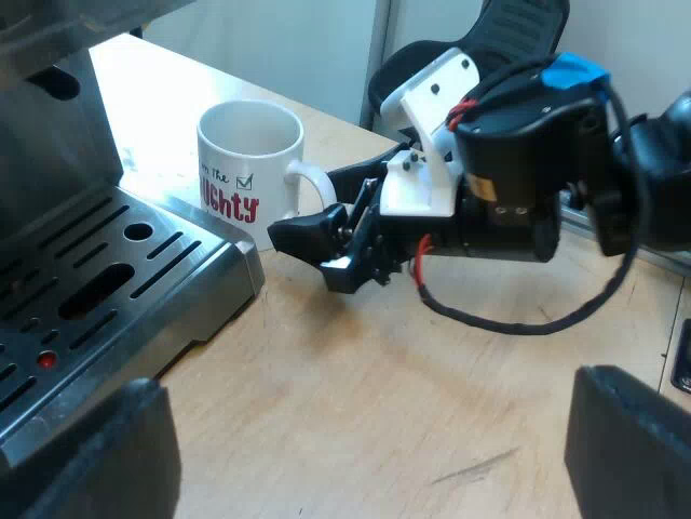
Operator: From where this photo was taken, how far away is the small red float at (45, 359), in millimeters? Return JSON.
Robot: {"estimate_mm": 367}
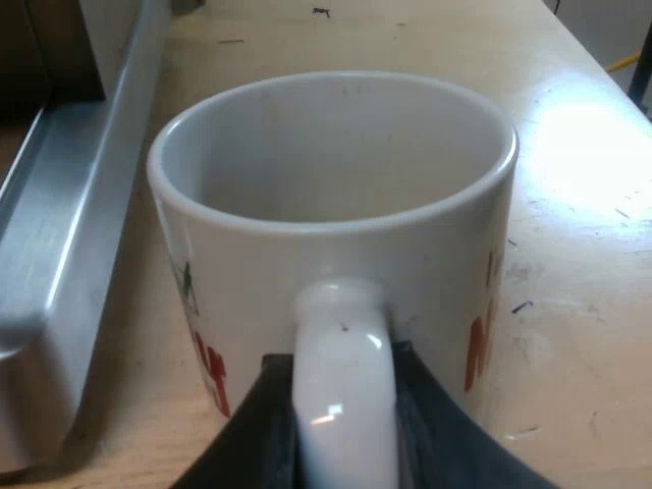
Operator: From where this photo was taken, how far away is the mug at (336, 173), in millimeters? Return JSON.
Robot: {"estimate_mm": 185}
